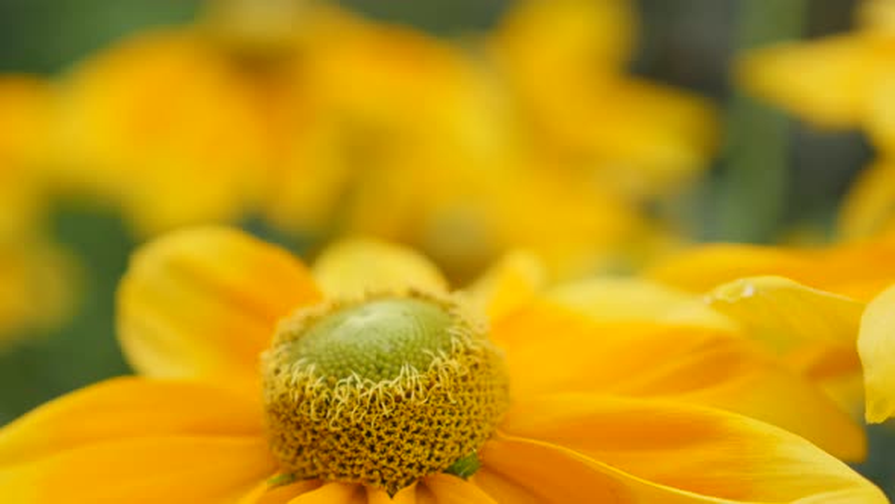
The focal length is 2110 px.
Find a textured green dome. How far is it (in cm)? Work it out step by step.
Position in the image: (376, 339)
Opposite edges: (290, 352), (451, 327)
Span in pixels = √((451 - 290)² + (352 - 327)²) = 163 px
True span ≈ 1.3 cm
Distance from the camera = focal length · true span / span in pixels = 2110 · 1.3 / 163 = 16.8 cm
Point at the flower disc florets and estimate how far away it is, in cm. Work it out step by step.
Position in the image: (383, 390)
Opposite edges: (267, 406), (504, 375)
Span in pixels = √((504 - 267)² + (406 - 375)²) = 239 px
True span ≈ 1.9 cm
Distance from the camera = focal length · true span / span in pixels = 2110 · 1.9 / 239 = 16.8 cm
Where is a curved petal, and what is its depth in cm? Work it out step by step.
Position in the image: (669, 371)
Opposite edges: (493, 331), (860, 428)
Span in pixels = √((860 - 493)² + (428 - 331)²) = 380 px
True span ≈ 3.1 cm
Distance from the camera = focal length · true span / span in pixels = 2110 · 3.1 / 380 = 17.2 cm
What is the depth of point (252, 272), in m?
0.19
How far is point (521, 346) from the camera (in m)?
0.18
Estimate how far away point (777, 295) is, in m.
0.15
